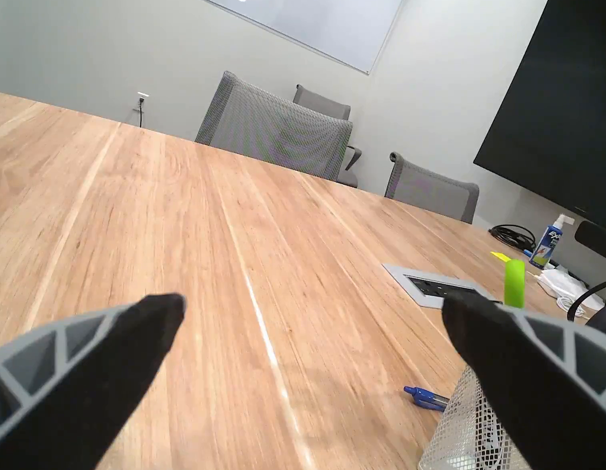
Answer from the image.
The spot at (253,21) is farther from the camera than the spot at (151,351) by 225.2 centimeters.
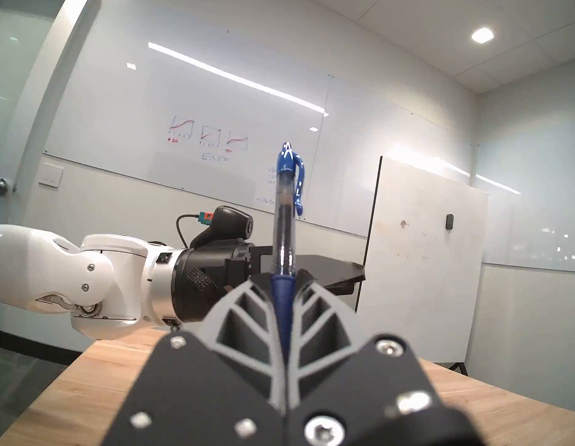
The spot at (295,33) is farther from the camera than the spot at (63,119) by 56.6 centimeters.
